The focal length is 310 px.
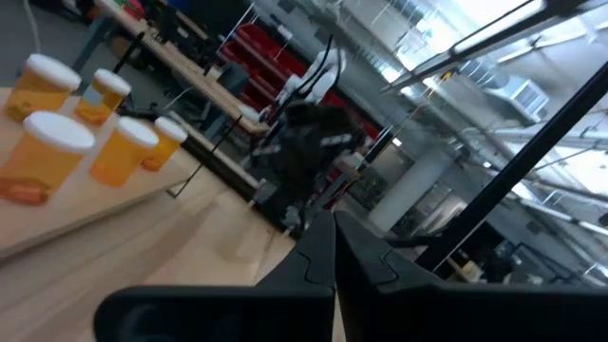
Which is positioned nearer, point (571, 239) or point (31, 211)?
point (31, 211)

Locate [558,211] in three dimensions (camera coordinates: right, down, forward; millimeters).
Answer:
(3416, 504, 4122)

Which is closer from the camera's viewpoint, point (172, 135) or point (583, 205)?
point (172, 135)

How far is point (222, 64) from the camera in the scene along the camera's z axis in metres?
2.772

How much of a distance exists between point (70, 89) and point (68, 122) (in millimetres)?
101

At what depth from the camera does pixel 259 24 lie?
3.809 m

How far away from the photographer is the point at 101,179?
331mm

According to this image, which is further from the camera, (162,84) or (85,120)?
(162,84)

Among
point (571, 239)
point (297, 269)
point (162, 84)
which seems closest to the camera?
point (297, 269)

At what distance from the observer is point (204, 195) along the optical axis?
59.4 centimetres

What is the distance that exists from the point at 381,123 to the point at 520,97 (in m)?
1.637

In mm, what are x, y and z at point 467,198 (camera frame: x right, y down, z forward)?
(2363, 349, 4466)

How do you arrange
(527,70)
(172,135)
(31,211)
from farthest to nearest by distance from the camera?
(527,70), (172,135), (31,211)

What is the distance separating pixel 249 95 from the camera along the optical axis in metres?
3.788

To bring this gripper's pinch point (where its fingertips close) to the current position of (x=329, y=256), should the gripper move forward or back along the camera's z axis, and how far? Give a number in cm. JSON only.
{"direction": "back", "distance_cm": 3.6}

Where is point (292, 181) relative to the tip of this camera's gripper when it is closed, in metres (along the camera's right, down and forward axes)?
(-0.042, -0.001, 0.609)

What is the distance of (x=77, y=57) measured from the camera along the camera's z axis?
2.288 meters

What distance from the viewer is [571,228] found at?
4.098m

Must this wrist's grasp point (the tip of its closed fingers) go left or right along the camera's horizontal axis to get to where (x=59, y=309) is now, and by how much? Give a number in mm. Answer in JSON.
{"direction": "left", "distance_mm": 208}

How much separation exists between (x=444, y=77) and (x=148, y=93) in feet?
11.364

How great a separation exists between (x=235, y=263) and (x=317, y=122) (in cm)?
28.0

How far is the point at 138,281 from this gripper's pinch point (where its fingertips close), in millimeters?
295

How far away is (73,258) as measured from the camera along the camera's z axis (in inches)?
11.38

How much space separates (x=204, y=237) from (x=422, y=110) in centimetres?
437.8

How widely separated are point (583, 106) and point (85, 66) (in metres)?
3.256

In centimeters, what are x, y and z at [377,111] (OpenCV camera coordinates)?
(100.9, -88.1, 433.3)

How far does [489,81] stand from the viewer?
3246mm
